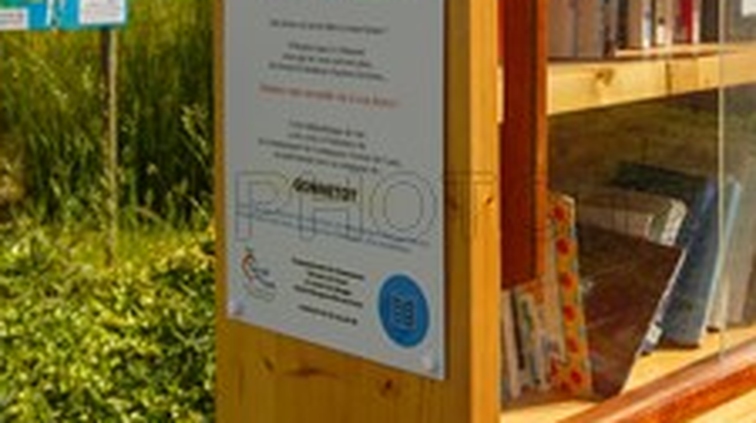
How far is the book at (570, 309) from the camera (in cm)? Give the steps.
Edge pixels: (554, 193), (575, 398)
Actual span ≈ 27.3 cm
Apparent span = √((575 - 554)² + (398 - 193)²) = 206 px
Focal length ≈ 1410 px
Distance = focal length · actual span / apparent span = 1410 · 27.3 / 206 = 186.9 cm
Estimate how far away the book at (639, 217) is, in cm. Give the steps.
Edge pixels: (578, 198), (681, 228)
Actual span ≈ 16.1 cm
Apparent span = √((681 - 578)² + (228 - 198)²) = 107 px
Distance = focal length · actual span / apparent span = 1410 · 16.1 / 107 = 212.2 cm
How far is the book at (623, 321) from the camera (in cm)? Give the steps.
Edge pixels: (636, 236), (594, 398)
Actual span ≈ 23.3 cm
Apparent span = √((636 - 594)² + (398 - 236)²) = 167 px
Distance = focal length · actual span / apparent span = 1410 · 23.3 / 167 = 196.7 cm
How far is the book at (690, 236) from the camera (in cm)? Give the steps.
Edge pixels: (652, 164), (694, 346)
Actual span ≈ 27.5 cm
Apparent span = √((694 - 652)² + (346 - 164)²) = 187 px
Distance = focal length · actual span / apparent span = 1410 · 27.5 / 187 = 207.4 cm
